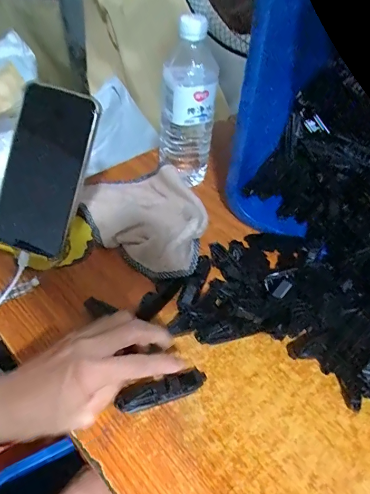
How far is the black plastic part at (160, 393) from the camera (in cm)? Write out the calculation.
Edges: (114, 404), (206, 376)
Physical size ≈ 8.5 cm
Size in pixels = √((206 - 114)² + (404 - 376)²) = 96 px
Focal length ≈ 390 px
Distance from the camera = focal length · physical size / size in pixels = 390 · 8.5 / 96 = 34.5 cm
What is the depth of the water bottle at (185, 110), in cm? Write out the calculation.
Edges: (196, 14), (189, 185)
Physical size ≈ 22.3 cm
Size in pixels = √((196 - 189)² + (185 - 14)²) = 171 px
Distance from the camera = focal length · physical size / size in pixels = 390 · 22.3 / 171 = 50.9 cm
